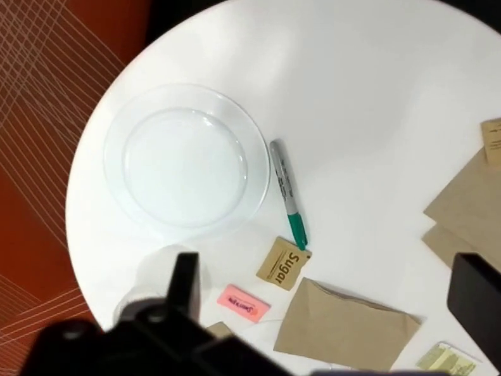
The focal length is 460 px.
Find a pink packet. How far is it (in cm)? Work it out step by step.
Pixel: (243, 304)
Opposite edges: (222, 292), (263, 314)
Apparent span = √((263 − 222)² + (314 − 292)²) = 47 px
True span ≈ 6.2 cm
Distance = focal length × true span / apparent span = 460 × 6.2 / 47 = 60.7 cm
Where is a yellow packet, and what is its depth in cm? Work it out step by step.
Pixel: (447, 361)
Opposite edges: (424, 354), (478, 364)
Apparent span = √((478 − 424)² + (364 − 354)²) = 55 px
True span ≈ 7.4 cm
Distance = focal length × true span / apparent span = 460 × 7.4 / 55 = 61.9 cm
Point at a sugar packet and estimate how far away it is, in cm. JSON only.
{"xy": [282, 264], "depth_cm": 56.9}
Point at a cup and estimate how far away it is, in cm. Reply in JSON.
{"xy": [151, 274], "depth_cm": 57.6}
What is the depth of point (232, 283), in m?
0.589
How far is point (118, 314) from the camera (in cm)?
61.4
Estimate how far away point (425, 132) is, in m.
0.483
